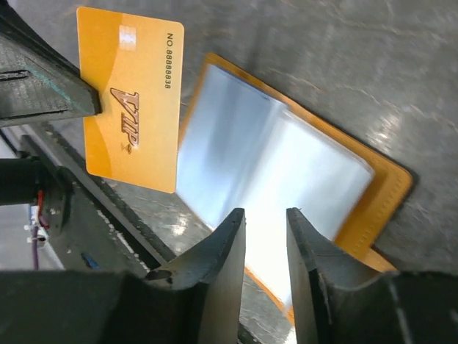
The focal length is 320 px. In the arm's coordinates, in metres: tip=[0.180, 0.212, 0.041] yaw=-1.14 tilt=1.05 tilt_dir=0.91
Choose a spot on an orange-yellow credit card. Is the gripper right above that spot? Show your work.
Orange-yellow credit card: pixel (131, 44)
Spot straight below the gripper: (305, 208)
Offset right in the picture ~ -0.046 m
Offset up in the picture ~ 0.079 m
Picture right, in the arm's axes = (cos(yaw), sin(yaw)) = (cos(-1.14), sin(-1.14)) = (0.418, -0.909)
Picture up, in the arm's axes = (-sin(yaw), cos(yaw)) = (0.909, 0.418)
Move = offset right * picture right + offset up * picture up = -0.046 * (0.418, -0.909) + 0.079 * (0.909, 0.418) = (0.053, 0.075) m
Goal = tip + move = (0.180, 0.212) + (0.053, 0.075) = (0.233, 0.287) m
Length of the move = sqrt(0.053**2 + 0.075**2) = 0.092 m
Lined up (within 0.02 m)? 0.092 >= 0.02, so no
